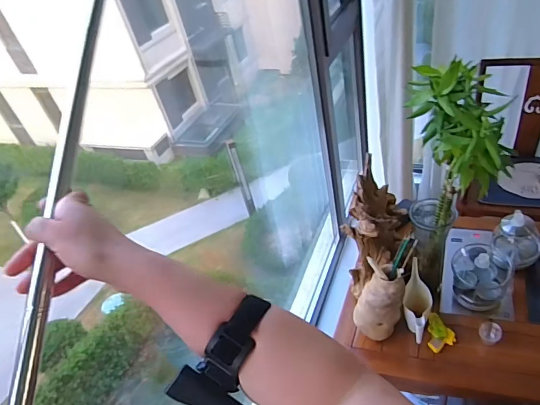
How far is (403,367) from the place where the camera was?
971 millimetres

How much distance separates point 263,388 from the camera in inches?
13.91

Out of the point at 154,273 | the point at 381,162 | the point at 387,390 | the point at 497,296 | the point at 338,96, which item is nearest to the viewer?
the point at 387,390

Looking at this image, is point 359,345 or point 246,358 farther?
point 359,345

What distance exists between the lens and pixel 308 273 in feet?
6.558

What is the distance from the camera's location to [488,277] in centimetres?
102.4

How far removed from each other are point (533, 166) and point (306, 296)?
3.932 ft

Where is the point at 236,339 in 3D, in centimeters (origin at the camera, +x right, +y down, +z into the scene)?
(-2.8, 12.1, 35.9)

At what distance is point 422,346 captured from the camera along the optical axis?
962 mm

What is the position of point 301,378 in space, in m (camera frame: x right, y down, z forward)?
(0.028, 0.155, 0.344)

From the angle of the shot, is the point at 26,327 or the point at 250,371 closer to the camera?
the point at 250,371

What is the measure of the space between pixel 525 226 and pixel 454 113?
502 millimetres

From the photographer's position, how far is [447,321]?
1.002 meters

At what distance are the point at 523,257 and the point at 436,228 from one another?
35.6cm

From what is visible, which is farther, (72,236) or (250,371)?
(72,236)

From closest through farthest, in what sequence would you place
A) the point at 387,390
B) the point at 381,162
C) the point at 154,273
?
1. the point at 387,390
2. the point at 154,273
3. the point at 381,162

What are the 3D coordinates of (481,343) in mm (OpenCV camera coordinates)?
(529, 355, 918)

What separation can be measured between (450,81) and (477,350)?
2.133ft

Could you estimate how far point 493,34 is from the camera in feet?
5.538

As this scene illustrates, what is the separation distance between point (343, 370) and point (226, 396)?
0.114 m

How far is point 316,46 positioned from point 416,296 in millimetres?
1010

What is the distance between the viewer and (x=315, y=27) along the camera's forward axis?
5.091 feet

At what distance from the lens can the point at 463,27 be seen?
5.529ft
